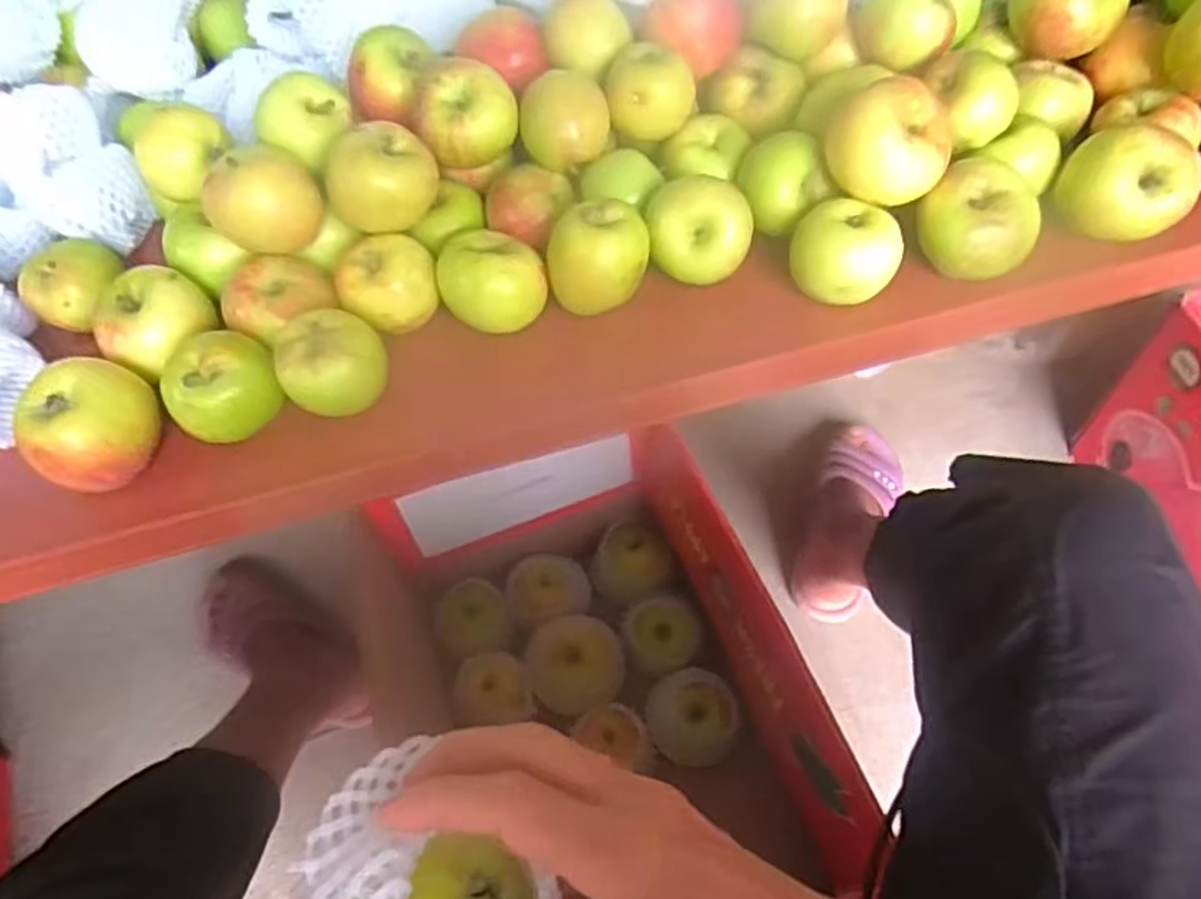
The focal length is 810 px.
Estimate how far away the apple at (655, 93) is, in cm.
52.0
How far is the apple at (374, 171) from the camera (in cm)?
49.3
